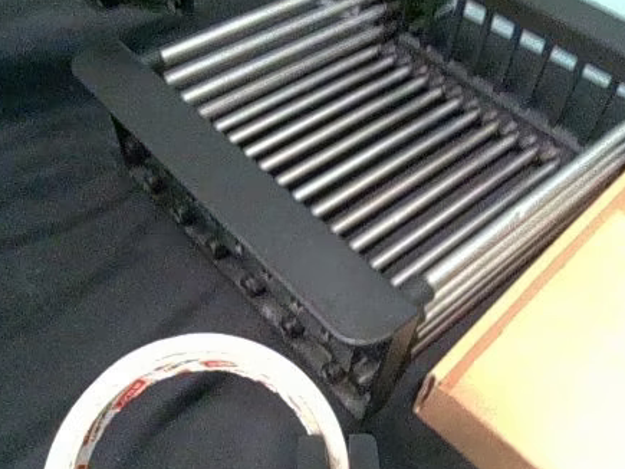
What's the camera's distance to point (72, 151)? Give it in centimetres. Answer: 37.6 centimetres
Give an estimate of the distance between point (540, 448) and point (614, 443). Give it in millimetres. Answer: 36 millimetres
